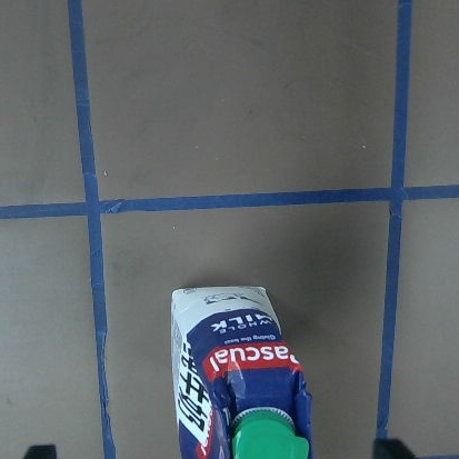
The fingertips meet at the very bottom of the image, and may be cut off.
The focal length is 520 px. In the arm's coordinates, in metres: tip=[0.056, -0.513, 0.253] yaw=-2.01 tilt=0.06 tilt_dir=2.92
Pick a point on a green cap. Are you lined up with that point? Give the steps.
Green cap: at (268, 452)
Where the gripper would land: (186, 296)
Gap right in the image ≈ 0.033 m
Gap up in the image ≈ -0.041 m
Image right, in the arm's axes = (cos(yaw), sin(yaw)) = (cos(-2.01), sin(-2.01)) = (-0.425, -0.905)
Image up, in the arm's axes = (-sin(yaw), cos(yaw)) = (0.905, -0.425)
Move = gap right × image right + gap up × image up = 0.033 × (-0.425, -0.905) + (-0.041) × (0.905, -0.425) = (-0.051, -0.012) m
Goal = tip + move = (0.056, -0.513) + (-0.051, -0.012) = (0.005, -0.525) m
Distance to move = √((-0.051)² + (-0.012)²) = 0.052 m
Lined up (within 0.02 m)? 0.052 ≥ 0.02, so no
